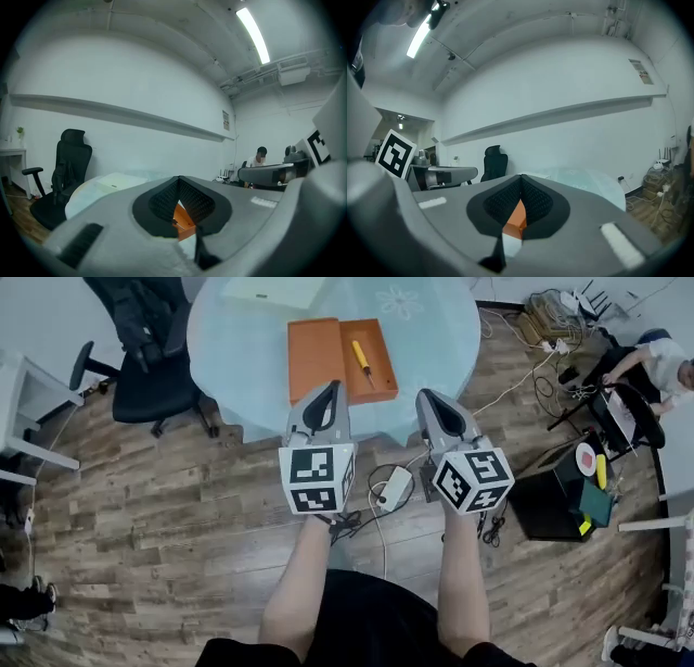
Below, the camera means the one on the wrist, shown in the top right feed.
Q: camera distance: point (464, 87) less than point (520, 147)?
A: No.
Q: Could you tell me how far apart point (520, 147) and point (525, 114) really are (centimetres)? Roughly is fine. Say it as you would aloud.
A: Forty-nine centimetres.
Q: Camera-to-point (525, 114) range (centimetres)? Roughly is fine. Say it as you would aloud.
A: One hundred ten centimetres.
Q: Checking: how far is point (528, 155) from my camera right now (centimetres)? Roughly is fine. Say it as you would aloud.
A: One hundred twenty-one centimetres.
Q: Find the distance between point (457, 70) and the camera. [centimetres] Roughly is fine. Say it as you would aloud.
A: One hundred fifty-five centimetres.
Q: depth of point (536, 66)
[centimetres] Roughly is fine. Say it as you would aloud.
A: One hundred five centimetres.
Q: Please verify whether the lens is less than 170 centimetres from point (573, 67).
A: Yes.
